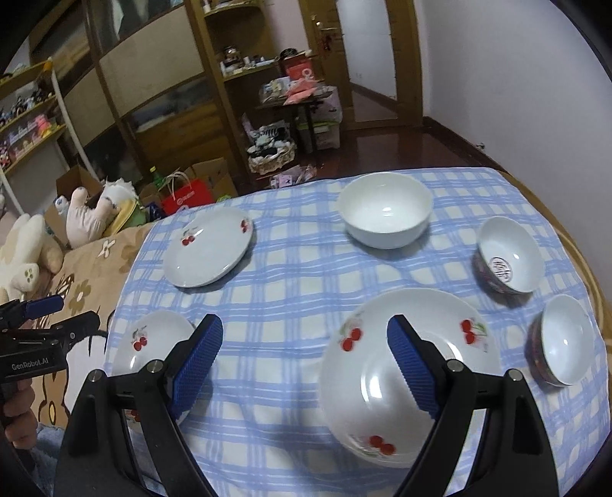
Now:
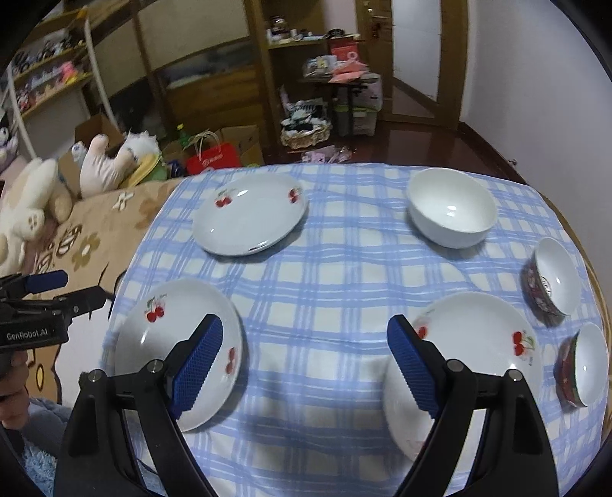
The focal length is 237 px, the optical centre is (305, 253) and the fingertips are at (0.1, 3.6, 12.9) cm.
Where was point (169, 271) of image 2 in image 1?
[148, 306]
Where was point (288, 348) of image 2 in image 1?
[240, 358]
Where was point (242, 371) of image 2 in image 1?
[206, 381]
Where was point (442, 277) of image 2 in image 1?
[378, 279]
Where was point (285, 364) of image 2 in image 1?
[238, 372]
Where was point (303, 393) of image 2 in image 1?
[252, 395]
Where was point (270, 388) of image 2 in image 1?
[227, 393]
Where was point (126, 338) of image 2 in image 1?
[119, 366]
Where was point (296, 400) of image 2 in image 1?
[246, 401]
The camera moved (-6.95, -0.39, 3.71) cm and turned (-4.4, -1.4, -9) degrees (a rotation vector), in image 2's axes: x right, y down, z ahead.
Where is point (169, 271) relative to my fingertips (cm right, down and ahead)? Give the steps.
In image 1: (148, 306)
Lens distortion: too large to triangulate
Estimated depth: about 30.3 cm
Right of the camera: about -19.8 cm
Down from the camera: about 2.6 cm
Offset = (right, down, depth) - fingertips = (-19.8, 2.6, 30.3) - (0.1, 3.6, 12.9) = (-19.9, -1.0, 17.4) cm
Would the fingertips close on that exact spot? no
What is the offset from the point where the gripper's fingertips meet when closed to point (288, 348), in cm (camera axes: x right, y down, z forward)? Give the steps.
In image 1: (240, 358)
Lens distortion: too large to triangulate
Estimated depth: about 21.5 cm
Right of the camera: about -1.6 cm
Down from the camera: about 9.1 cm
Offset = (right, down, depth) - fingertips = (-1.6, 9.1, 21.5) - (0.1, 3.6, 12.9) = (-1.7, 5.5, 8.6) cm
Would the fingertips close on that exact spot? no
